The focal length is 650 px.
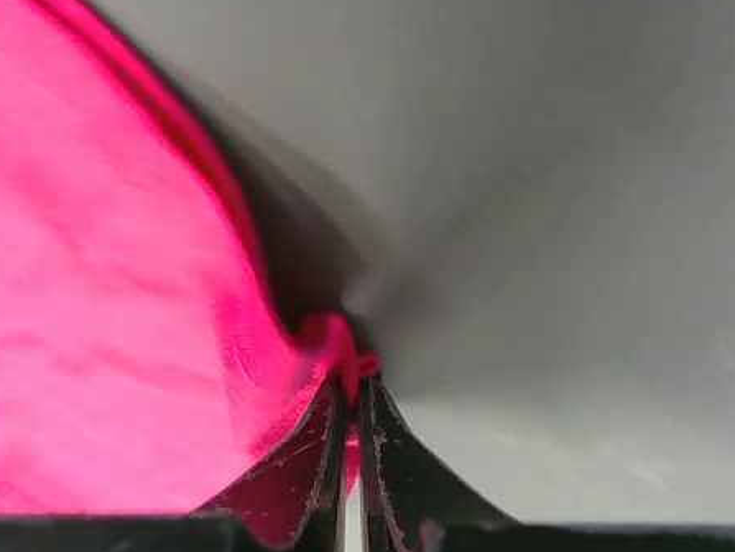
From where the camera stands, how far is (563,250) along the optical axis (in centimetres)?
9.9

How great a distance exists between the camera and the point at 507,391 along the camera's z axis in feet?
0.430

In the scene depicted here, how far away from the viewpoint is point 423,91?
0.296ft

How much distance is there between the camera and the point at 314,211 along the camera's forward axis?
117mm

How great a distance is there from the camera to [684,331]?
0.330ft

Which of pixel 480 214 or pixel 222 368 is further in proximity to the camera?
pixel 222 368

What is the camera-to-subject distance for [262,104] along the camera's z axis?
0.342 ft

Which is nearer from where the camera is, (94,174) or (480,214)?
(480,214)

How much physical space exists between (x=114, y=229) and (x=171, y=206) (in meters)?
0.023

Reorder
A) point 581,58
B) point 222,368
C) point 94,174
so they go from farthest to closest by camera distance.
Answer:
1. point 222,368
2. point 94,174
3. point 581,58

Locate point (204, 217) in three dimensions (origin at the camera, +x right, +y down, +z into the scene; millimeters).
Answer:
(-32, -11, 127)

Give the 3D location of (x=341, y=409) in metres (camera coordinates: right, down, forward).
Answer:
(-0.005, 0.025, 0.121)

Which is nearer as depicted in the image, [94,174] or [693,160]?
[693,160]

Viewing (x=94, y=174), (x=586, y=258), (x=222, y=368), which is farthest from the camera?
(x=222, y=368)

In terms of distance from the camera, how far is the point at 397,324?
5.14 inches

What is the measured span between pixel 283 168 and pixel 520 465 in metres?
0.089

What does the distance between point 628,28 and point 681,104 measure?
11 millimetres

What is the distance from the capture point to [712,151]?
0.258 feet

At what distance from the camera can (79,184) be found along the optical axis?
0.137m

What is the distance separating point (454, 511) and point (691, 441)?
6.6 centimetres

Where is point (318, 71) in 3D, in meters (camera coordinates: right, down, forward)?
(-0.007, -0.030, 0.095)

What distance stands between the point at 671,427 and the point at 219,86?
101 mm
